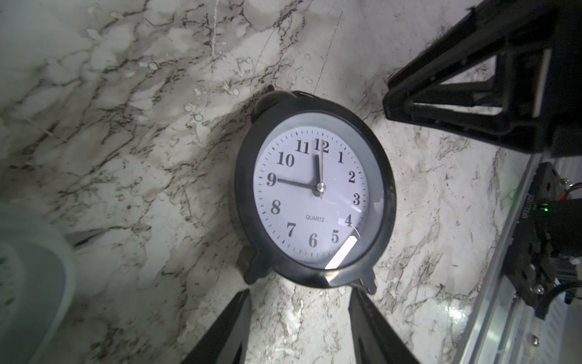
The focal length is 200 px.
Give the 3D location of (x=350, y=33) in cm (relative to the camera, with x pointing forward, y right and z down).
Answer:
(19.5, 5.1, -13.7)

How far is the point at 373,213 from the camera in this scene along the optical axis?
0.122 meters

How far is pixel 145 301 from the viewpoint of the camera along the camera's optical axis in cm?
10.4

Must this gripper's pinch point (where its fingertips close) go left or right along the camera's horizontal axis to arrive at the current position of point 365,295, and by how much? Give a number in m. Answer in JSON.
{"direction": "right", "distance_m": 0.029}

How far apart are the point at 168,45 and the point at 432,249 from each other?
0.843ft

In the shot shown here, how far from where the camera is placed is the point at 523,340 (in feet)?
0.709

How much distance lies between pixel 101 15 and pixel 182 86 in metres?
0.054

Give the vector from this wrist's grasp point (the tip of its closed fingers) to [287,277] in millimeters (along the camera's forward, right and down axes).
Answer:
(3, -5, -9)

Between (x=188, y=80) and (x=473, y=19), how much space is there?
17.3cm

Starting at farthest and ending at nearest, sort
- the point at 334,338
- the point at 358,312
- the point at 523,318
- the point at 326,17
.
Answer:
the point at 523,318, the point at 326,17, the point at 334,338, the point at 358,312

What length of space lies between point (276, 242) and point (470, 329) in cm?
21.9

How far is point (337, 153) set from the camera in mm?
125

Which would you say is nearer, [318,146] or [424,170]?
[318,146]

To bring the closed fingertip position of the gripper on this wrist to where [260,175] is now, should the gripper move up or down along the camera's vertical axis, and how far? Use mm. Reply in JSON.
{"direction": "up", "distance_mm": 55}

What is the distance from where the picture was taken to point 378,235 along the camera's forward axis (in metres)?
0.116

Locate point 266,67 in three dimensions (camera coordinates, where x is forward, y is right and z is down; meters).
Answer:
(0.154, -0.024, -0.084)

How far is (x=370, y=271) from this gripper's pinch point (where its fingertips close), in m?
0.044

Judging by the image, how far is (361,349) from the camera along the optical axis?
8.1cm

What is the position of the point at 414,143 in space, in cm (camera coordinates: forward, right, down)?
(20.4, 11.7, -3.9)

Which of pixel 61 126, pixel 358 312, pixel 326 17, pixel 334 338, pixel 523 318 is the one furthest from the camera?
pixel 523 318

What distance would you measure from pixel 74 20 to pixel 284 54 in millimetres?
124

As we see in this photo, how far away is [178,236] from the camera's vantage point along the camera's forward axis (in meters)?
0.115

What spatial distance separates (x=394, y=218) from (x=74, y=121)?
18.3 centimetres

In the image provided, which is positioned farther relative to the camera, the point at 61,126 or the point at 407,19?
the point at 407,19

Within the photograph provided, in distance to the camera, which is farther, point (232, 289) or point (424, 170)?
point (424, 170)

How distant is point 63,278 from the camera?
94 millimetres

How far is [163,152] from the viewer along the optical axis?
4.67 inches
